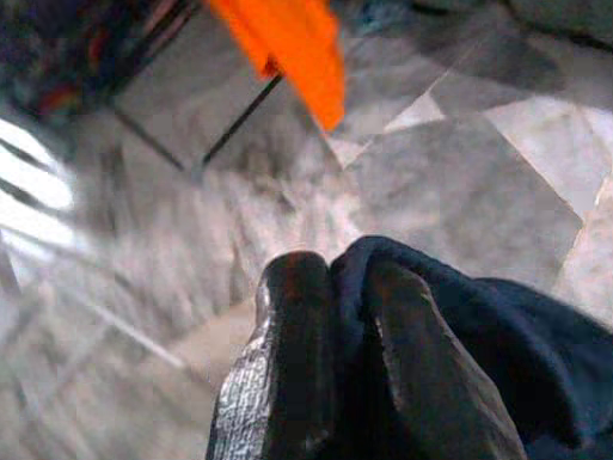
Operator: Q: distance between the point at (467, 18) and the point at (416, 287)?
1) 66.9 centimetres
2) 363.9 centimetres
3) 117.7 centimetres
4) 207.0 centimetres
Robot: 3) 117.7 centimetres
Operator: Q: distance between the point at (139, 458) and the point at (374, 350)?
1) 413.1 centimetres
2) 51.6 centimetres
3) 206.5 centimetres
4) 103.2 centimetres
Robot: 4) 103.2 centimetres
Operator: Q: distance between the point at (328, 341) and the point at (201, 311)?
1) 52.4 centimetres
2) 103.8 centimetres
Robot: 2) 103.8 centimetres
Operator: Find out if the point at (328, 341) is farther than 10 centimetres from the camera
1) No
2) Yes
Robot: 1) No
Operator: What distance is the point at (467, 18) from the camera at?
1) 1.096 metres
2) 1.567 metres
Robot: 1) 1.096 metres
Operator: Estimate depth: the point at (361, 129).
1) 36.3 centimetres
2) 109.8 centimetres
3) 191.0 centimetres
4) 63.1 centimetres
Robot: 2) 109.8 centimetres
